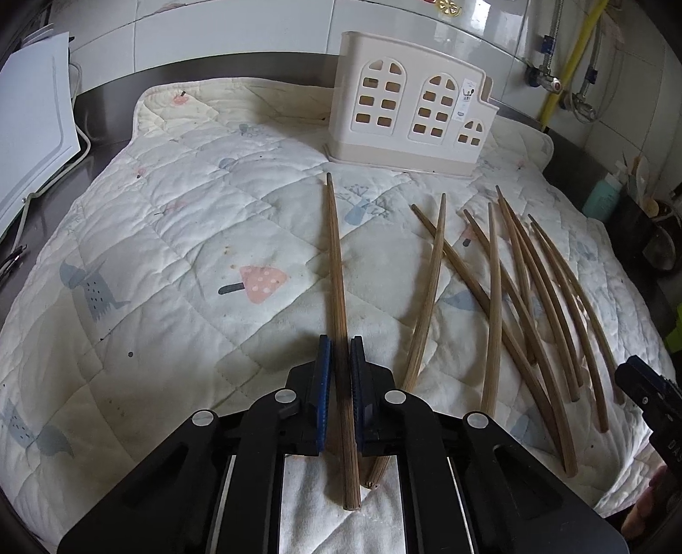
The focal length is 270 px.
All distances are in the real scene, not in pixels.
The distance from point <381, 353> to point <445, 95> is 255 mm.
The distance between the camera and point <381, 353> comes out to 128 mm.
The estimated depth of point <358, 250> from the camera is 174 mm.
Along the camera's viewing axis, point <445, 95> is 213 mm out.
In camera coordinates, point <340, 246> has a depth of 175 mm.
The photo places point <396, 105> at a depth of 221 mm.
Seen from the camera, point <437, 186> lies at a depth of 265 mm.
